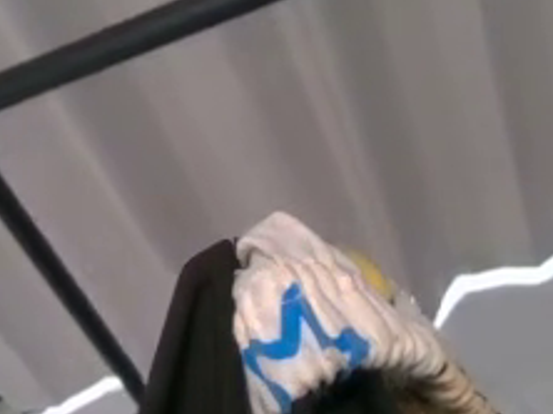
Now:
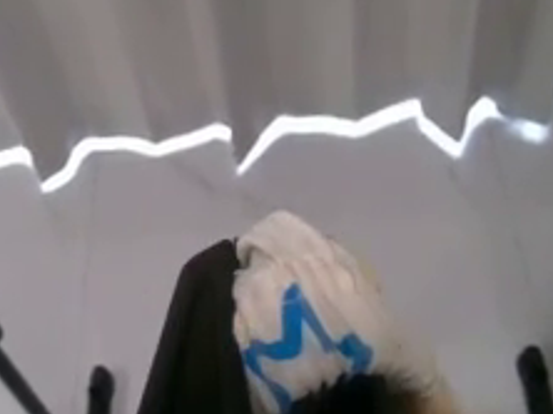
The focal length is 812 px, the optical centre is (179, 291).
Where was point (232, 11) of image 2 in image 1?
[396, 189]
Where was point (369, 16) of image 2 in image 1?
[531, 167]
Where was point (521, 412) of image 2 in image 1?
out of view
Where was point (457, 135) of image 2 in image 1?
out of view
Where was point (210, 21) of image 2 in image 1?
[376, 202]
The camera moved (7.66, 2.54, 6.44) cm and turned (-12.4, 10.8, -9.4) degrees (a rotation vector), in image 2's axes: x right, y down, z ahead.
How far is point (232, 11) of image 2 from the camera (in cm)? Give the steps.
In image 1: (396, 189)
Lens distortion: small
Corrected for the turn = (396, 189) rotated by (12.4, -10.8, 9.4) degrees = (273, 35)
Shift in x = 273 - 232 = 41 px
Pixels from centre = 273 - 179 = 94 px
Depth = (focal length × move right - pixels from centre × move ahead) / shift = (812 × 7.66 - 94 × 6.44) / 41 = (6219.92 - 605.36) / 41 = 5614.56 / 41 = 136.9 cm
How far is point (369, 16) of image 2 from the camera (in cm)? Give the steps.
In image 1: (531, 167)
Lens distortion: small
Corrected for the turn = (531, 167) rotated by (12.4, -10.8, 9.4) degrees = (403, 40)
Shift in x = 403 - 369 = 34 px
Pixels from centre = 403 - 179 = 224 px
Depth = (focal length × move right - pixels from centre × move ahead) / shift = (812 × 7.66 - 224 × 6.44) / 34 = (6219.92 - 1442.56) / 34 = 4777.36 / 34 = 140.5 cm
